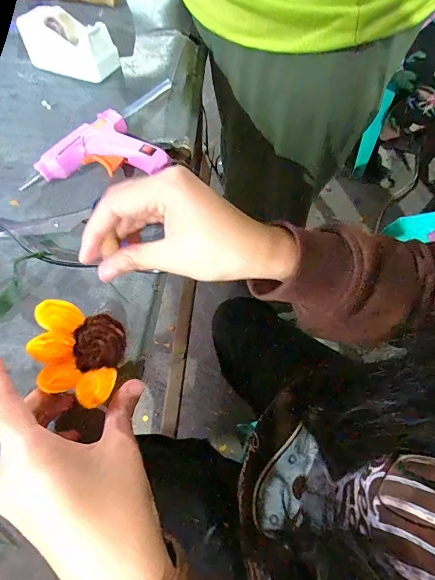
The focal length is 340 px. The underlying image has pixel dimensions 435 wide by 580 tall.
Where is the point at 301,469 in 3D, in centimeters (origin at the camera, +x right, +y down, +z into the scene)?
(8.7, 18.6, 35.2)

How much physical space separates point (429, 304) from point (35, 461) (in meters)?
0.310

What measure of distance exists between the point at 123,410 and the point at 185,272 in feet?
0.336

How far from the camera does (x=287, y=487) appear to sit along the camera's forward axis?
1.136 ft

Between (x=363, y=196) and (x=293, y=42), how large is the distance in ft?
3.509

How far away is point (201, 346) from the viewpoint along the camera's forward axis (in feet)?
3.402

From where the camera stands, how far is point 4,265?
301mm

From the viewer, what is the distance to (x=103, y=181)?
0.330 meters

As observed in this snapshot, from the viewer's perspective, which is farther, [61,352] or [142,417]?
[142,417]

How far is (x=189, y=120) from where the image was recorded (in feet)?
1.209

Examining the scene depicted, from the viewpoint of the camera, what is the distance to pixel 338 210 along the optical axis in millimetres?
1328

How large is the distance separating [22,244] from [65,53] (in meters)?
0.230

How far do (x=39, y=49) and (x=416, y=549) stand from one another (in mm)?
552

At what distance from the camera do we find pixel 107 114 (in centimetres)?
34.6

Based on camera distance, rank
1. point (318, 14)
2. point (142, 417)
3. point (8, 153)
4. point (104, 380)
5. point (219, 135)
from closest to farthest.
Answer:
point (104, 380) → point (318, 14) → point (8, 153) → point (219, 135) → point (142, 417)

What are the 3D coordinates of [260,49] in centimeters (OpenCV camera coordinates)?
(4.8, -26.9, 37.9)

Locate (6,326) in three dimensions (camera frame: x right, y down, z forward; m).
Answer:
(-0.172, 0.030, 0.277)

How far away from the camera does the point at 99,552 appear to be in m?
0.166

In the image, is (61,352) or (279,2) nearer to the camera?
(61,352)

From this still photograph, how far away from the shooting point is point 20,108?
380 millimetres

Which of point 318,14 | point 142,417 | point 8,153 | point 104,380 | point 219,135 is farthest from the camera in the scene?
point 142,417

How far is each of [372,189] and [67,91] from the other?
1.193 m

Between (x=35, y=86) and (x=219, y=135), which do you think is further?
(x=219, y=135)
